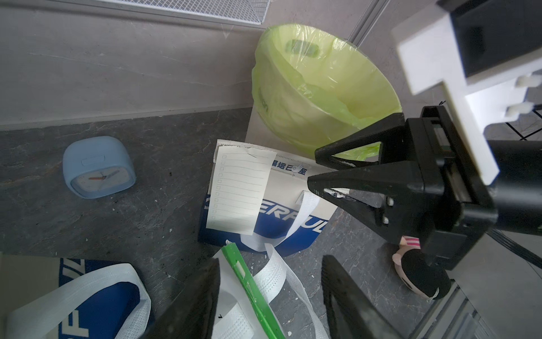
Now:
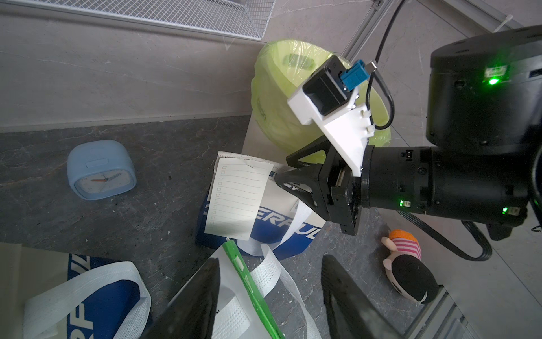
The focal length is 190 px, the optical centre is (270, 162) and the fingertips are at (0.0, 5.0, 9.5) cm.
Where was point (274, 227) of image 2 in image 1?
[279, 221]
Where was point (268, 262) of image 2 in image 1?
[273, 265]
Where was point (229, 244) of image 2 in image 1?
[228, 248]
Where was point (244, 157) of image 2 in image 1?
[245, 145]
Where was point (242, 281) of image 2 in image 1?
[244, 289]
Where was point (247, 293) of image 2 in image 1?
[249, 302]
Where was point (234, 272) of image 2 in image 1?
[235, 279]
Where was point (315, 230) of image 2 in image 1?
[322, 222]
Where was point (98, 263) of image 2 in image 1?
[93, 266]
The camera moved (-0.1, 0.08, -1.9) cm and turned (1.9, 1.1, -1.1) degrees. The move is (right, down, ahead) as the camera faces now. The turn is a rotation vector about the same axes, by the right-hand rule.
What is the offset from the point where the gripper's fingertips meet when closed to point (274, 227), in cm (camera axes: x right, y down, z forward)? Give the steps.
Same point in image 1: (279, 221)
Lens distortion: small
Corrected for the turn = (279, 221) rotated by (-1.9, -1.1, 1.1) degrees = (274, 228)
Shift in y = 228 - 227 = 1 px, too small to triangulate
Depth by eye ≈ 31.6 cm
Right of the camera ≈ 0.7 cm
Down from the camera ≈ 10.1 cm
Offset = (right, down, depth) - fingertips = (0.7, 10.1, 31.6) - (0.0, 5.0, 9.5) = (0.7, 5.1, 22.1) cm
Is that point where the fingertips would close? no
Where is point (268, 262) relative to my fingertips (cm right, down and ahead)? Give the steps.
Same point in image 1: (273, 265)
Lens distortion: small, but non-square pixels can throw off triangulation
Depth by eye ≈ 20.5 cm
Right of the camera ≈ -0.2 cm
Down from the camera ≈ 10.1 cm
Offset = (right, down, depth) - fingertips = (-0.2, 10.1, 20.5) - (0.0, 5.0, 9.5) = (-0.2, 5.1, 11.0) cm
Is that point where the fingertips would close? no
